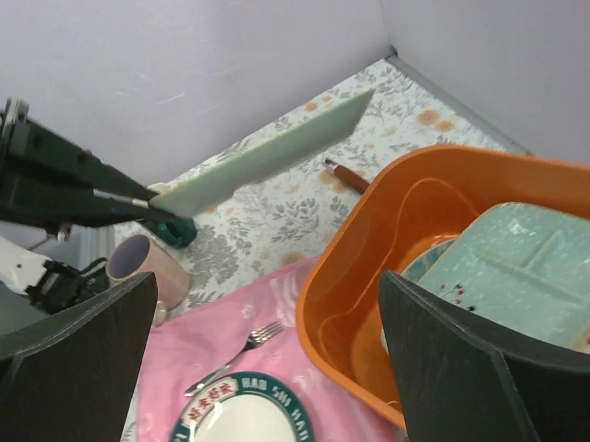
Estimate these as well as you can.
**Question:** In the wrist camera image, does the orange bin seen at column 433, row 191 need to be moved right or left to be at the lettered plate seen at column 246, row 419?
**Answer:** Left.

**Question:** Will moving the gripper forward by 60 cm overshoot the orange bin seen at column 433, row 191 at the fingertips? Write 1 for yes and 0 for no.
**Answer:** 1

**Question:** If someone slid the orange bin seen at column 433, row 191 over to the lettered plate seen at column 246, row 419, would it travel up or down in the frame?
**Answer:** Down.

